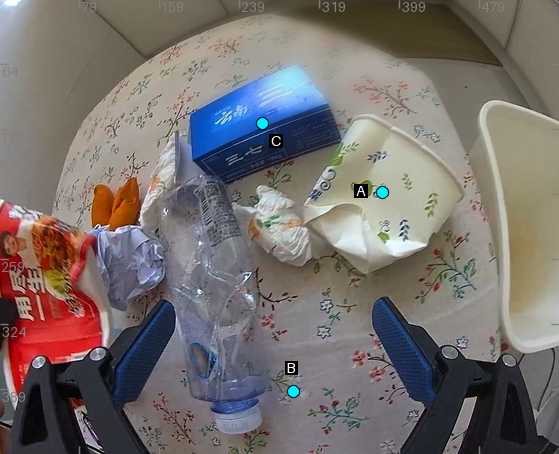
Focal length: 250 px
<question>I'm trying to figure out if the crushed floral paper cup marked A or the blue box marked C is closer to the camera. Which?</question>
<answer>the crushed floral paper cup</answer>
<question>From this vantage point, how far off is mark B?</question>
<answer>about 14.6 cm</answer>
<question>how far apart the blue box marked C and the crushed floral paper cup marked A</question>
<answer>about 9.0 cm</answer>
